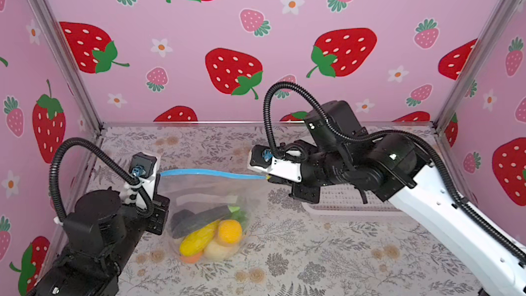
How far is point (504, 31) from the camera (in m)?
0.97
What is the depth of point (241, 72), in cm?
112.2
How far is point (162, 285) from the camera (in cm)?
89.2
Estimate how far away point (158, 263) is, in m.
0.93
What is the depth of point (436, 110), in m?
1.24
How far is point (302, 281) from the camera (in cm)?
89.8
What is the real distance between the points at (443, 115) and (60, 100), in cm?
122.7
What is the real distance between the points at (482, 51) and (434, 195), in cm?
79.9
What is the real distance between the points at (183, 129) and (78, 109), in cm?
34.2
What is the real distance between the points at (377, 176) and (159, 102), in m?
0.90
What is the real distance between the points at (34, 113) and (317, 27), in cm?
78.6
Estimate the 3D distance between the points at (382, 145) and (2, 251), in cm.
83.2
